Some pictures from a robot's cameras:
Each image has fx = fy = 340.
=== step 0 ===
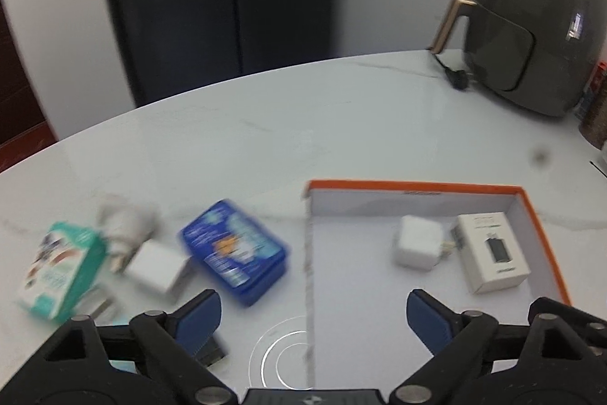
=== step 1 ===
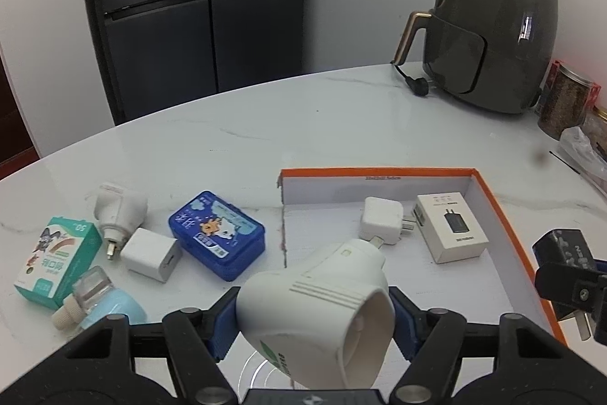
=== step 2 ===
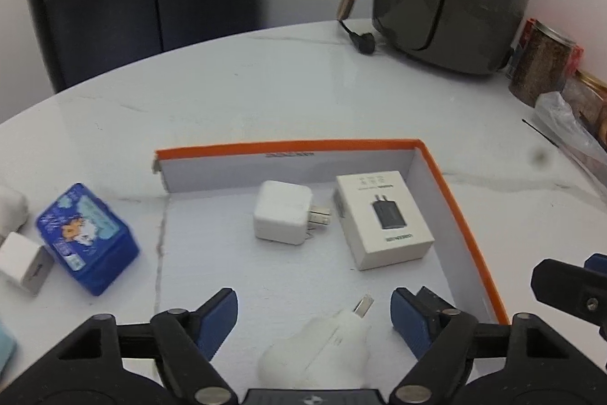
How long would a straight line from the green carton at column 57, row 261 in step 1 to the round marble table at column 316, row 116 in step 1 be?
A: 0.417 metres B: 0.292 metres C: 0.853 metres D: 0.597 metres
A
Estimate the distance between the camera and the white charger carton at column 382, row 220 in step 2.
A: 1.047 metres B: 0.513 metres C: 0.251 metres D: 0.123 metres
C
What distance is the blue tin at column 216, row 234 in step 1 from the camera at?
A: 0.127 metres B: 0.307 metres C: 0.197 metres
B
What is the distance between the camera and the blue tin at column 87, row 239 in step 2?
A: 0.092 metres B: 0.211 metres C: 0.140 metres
B
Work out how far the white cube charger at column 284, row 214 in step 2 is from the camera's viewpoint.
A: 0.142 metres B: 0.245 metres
B
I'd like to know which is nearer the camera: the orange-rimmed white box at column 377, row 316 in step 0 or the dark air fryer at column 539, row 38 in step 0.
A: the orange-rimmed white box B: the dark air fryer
A
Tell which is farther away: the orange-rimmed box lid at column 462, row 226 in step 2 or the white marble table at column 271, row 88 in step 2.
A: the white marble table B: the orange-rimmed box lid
A
